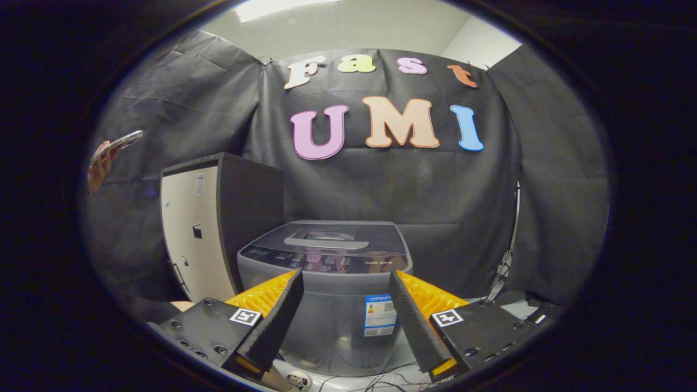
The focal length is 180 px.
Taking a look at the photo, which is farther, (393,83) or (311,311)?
(393,83)

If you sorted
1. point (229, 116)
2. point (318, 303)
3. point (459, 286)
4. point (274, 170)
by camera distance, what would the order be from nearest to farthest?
point (318, 303), point (274, 170), point (229, 116), point (459, 286)

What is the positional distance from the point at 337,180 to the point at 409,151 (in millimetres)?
348

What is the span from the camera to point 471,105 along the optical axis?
64.7cm

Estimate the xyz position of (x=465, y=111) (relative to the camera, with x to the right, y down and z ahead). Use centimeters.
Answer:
(57.5, -53.3, 65.5)

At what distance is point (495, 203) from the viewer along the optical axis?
67.7cm

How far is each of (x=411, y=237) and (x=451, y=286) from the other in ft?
1.349

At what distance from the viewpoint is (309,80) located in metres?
0.751

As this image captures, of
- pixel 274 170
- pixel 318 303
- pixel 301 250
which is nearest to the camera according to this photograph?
pixel 318 303

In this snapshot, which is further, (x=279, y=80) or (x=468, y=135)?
(x=279, y=80)

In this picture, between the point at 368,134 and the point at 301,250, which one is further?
the point at 368,134

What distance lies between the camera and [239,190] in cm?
33.5

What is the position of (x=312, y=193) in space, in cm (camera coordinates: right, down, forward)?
(-18.3, -5.4, 80.6)

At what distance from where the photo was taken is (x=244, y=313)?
61 millimetres

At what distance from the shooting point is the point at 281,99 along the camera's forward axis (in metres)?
0.792

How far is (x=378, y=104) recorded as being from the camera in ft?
2.245

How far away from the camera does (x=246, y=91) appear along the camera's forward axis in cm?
69.2

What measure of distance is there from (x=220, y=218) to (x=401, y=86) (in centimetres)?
95.9

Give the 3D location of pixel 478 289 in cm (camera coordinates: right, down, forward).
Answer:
(73.1, 57.6, 71.7)

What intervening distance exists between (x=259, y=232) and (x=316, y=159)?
491mm

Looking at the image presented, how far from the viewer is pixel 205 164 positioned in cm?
25.6

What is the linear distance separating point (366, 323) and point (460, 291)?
82.9cm

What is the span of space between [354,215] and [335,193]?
0.467ft
